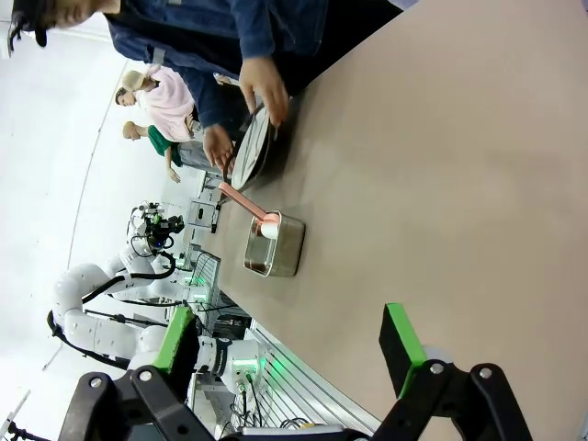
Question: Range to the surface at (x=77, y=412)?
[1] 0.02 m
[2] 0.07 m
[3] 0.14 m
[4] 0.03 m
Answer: [2]

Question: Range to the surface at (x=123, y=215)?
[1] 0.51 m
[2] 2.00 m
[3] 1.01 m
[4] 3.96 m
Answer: [4]

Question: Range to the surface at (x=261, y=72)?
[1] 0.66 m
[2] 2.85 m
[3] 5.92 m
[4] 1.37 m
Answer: [1]

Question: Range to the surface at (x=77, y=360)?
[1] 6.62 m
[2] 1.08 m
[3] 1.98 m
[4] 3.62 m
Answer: [4]

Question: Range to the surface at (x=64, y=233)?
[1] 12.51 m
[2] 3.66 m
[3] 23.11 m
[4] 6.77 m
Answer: [2]

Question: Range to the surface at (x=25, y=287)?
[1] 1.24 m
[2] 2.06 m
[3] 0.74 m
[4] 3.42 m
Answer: [4]

